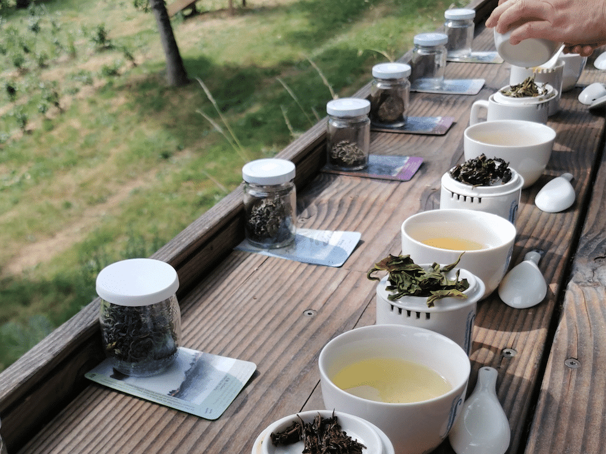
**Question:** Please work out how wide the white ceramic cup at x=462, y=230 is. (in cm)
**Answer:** Somewhere near 9.8 cm.

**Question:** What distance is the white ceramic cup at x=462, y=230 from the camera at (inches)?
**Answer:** I'd estimate 33.5 in.

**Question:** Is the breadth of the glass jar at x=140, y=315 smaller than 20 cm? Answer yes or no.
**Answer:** Yes.

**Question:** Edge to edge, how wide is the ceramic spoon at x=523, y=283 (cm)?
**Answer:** Looks like 3.9 cm.

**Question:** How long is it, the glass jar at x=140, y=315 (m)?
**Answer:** About 0.092 m, I think.

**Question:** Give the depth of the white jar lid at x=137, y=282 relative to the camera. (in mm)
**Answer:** 743 mm.

